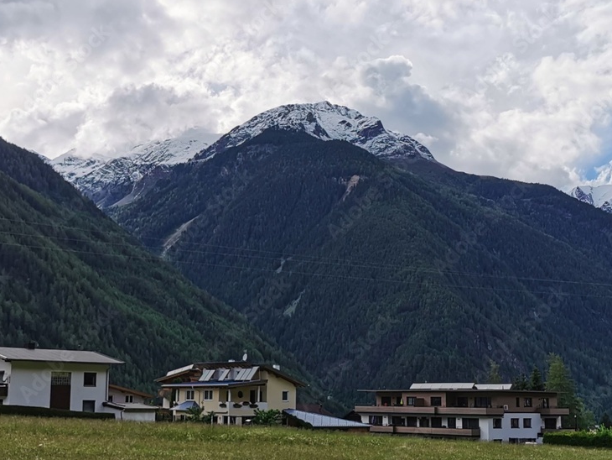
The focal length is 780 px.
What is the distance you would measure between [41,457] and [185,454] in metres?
7.51

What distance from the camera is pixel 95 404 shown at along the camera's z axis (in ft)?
254

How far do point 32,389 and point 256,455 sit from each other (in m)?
41.9

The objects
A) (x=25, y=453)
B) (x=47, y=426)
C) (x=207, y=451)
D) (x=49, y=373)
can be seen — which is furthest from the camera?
(x=49, y=373)

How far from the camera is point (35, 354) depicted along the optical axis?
75.8m

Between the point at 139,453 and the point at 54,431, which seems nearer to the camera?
the point at 139,453

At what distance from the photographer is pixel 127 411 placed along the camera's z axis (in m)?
77.6

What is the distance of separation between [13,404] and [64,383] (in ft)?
17.4

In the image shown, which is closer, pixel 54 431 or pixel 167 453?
pixel 167 453

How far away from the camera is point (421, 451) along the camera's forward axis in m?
49.9

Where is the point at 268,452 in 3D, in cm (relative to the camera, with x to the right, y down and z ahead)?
(-201, 1198, 4171)

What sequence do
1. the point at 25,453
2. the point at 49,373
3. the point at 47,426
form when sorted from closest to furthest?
the point at 25,453
the point at 47,426
the point at 49,373

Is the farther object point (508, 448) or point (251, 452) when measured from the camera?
point (508, 448)

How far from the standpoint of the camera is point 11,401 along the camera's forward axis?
239 ft

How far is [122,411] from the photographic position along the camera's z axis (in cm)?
7737

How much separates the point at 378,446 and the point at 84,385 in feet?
122

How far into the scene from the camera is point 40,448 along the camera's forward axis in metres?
36.2

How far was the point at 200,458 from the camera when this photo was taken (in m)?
36.3

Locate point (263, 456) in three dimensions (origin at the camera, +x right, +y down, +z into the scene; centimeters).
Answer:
(-216, 1152, 3950)

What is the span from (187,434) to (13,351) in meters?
35.4

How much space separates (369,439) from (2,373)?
38.7 meters

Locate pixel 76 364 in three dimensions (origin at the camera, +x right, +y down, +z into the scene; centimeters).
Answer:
(-2284, 1342, 7692)

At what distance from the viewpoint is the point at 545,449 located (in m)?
62.9
